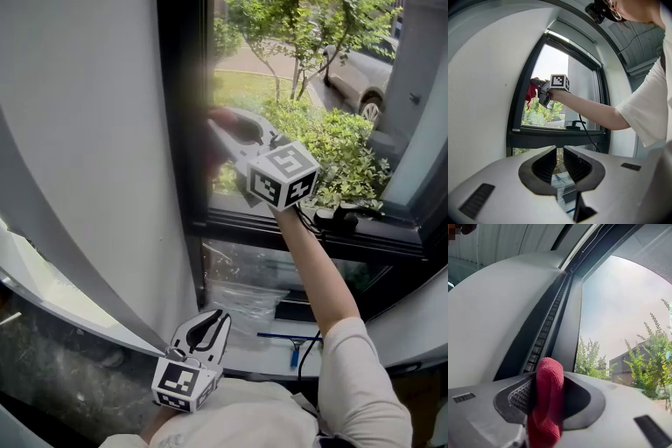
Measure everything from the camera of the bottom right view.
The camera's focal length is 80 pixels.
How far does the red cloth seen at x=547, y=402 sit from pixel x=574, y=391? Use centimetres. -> Around 3.7 cm
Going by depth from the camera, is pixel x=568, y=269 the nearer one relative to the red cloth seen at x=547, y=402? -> No
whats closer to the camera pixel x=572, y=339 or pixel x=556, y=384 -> Pixel x=556, y=384
